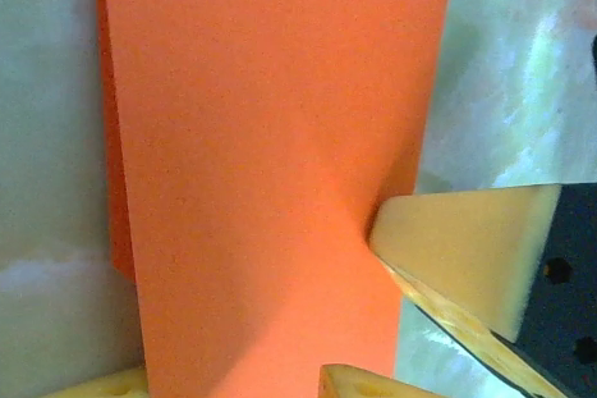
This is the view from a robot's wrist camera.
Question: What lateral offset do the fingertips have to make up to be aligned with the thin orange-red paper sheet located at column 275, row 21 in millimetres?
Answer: Right 5 mm

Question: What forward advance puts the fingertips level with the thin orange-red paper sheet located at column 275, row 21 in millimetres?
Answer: 26 mm

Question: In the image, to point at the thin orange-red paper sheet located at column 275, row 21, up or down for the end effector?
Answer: Up

